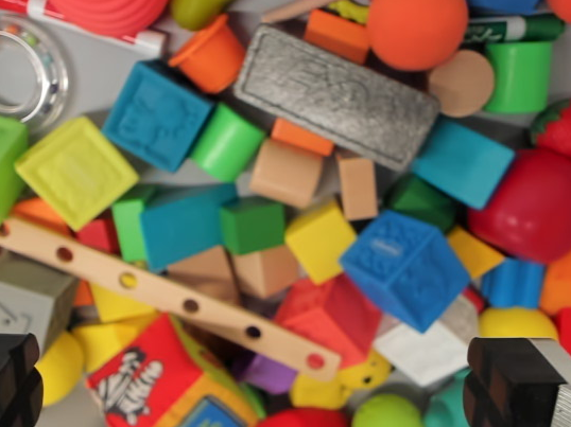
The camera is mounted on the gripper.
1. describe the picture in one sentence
A jumble of colourful toy blocks, balls and other small toys is spread over a grey surface, with dark gripper fingers at the bottom corners.
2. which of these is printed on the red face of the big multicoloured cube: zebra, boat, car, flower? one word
Zebra
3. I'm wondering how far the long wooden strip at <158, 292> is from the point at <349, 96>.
19.9 centimetres
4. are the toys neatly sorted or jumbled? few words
Jumbled together
